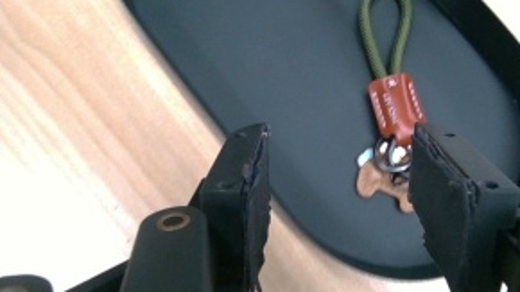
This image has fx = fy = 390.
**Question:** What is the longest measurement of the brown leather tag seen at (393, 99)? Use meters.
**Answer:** 0.040

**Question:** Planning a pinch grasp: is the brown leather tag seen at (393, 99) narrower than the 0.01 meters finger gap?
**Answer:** no

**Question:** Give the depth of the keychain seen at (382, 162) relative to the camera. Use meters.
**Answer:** 0.218

